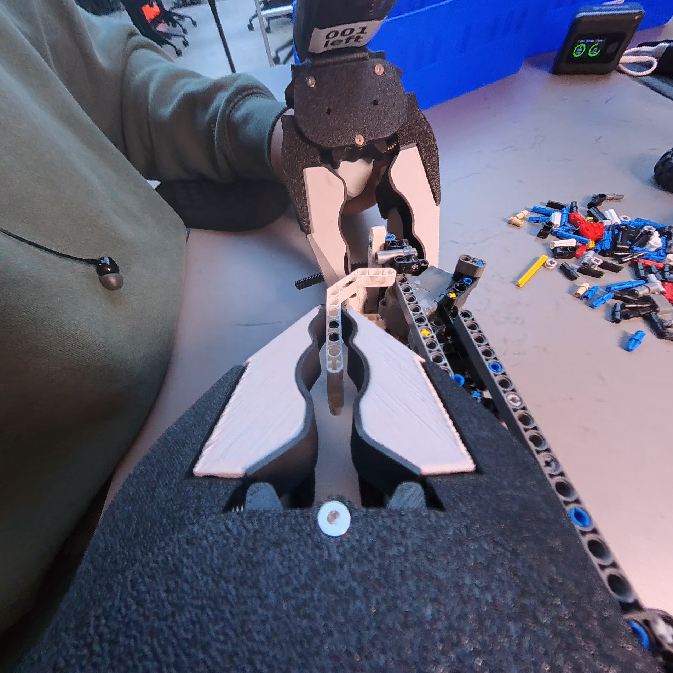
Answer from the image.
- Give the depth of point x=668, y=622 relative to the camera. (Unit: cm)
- Roughly 7.1 cm from the viewpoint.
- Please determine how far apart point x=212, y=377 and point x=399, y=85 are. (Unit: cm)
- 23.1 cm
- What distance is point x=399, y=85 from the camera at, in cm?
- 17.8 cm or so.
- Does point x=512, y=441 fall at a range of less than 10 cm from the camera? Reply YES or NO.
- YES
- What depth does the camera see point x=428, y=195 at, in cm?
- I'd estimate 19.0 cm.
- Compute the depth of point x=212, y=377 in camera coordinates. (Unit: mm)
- Its depth is about 212 mm.
